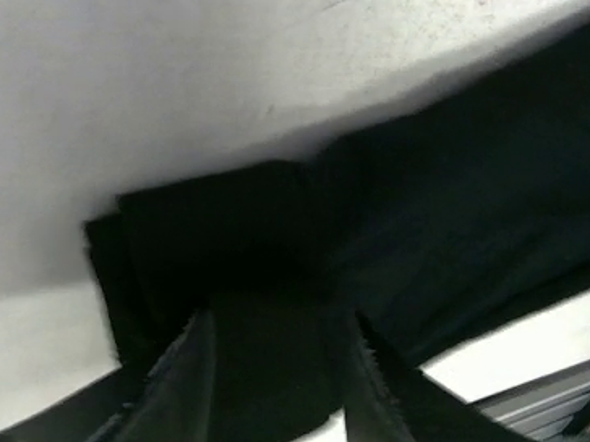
Looking down the gripper's axis, how far ahead of the tips is the black fabric at (585,167)? Roughly is fine. Tell me briefly. -> Roughly 6 cm.
How far should the hand move laterally to line up with the black fabric at (585,167)? Roughly is fine. Tell me briefly. -> About 9 cm to the right.
